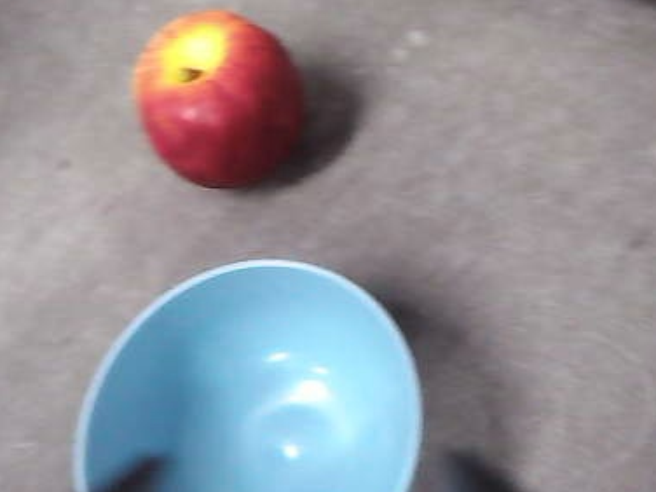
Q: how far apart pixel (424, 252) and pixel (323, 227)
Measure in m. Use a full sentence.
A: The actual distance between pixel (424, 252) and pixel (323, 227) is close to 0.048 m.
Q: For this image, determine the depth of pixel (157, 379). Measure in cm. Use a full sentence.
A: Pixel (157, 379) lies at roughly 29.3 cm from the camera.
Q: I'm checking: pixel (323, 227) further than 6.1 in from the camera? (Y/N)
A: Y
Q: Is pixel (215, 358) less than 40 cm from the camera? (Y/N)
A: Y
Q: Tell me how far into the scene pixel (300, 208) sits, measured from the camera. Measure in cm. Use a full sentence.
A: Pixel (300, 208) is at a depth of 35.8 cm.
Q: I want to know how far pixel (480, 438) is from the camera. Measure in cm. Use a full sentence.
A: Pixel (480, 438) lies at roughly 28.9 cm from the camera.
